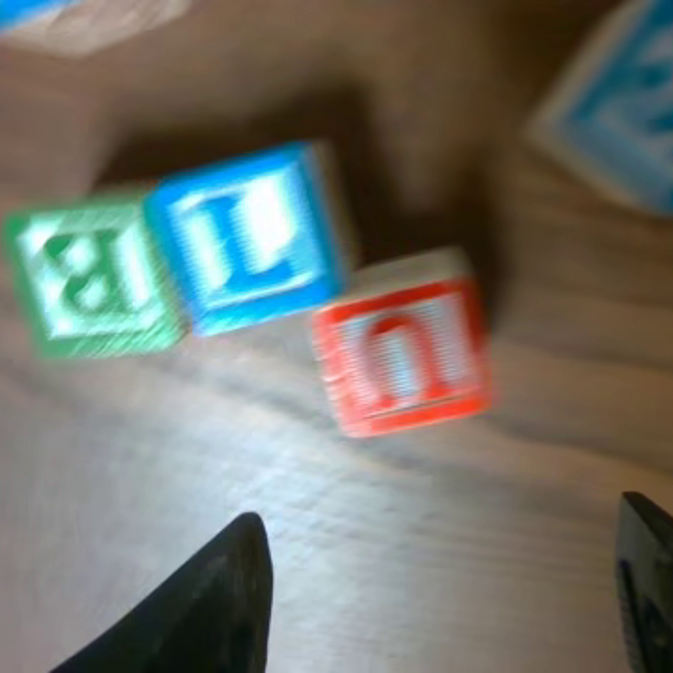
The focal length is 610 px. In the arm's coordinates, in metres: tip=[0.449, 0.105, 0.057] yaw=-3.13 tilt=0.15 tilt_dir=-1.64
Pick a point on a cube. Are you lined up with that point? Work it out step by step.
Cube: pixel (400, 352)
Where the gripper would land: (424, 397)
Offset right in the image: about -0.005 m
Offset up in the image: about 0.021 m
Image right, in the arm's axes = (cos(yaw), sin(yaw)) = (cos(-3.13), sin(-3.13)) = (-1.000, -0.012)
Image up, in the arm's axes = (-sin(yaw), cos(yaw)) = (0.012, -1.000)
Move = offset right * image right + offset up * image up = -0.005 * (-1.000, -0.012) + 0.021 * (0.012, -1.000) = (0.005, -0.021) m
Target = tip + move = (0.449, 0.105) + (0.005, -0.021) = (0.454, 0.084) m
Length of the move = sqrt(0.005^2 + (-0.021)^2) = 0.022 m
Lined up (within 0.02 m)? 0.022 >= 0.02, so no
